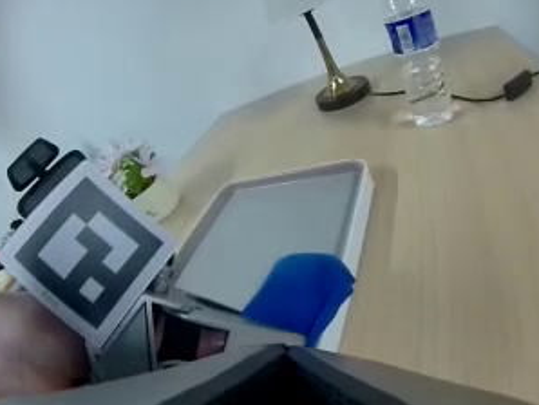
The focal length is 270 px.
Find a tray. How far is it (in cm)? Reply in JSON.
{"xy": [279, 214], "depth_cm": 36.8}
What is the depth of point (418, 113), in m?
0.379
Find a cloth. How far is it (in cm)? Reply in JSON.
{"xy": [302, 288], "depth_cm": 20.6}
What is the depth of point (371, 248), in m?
0.276
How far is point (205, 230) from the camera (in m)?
0.424
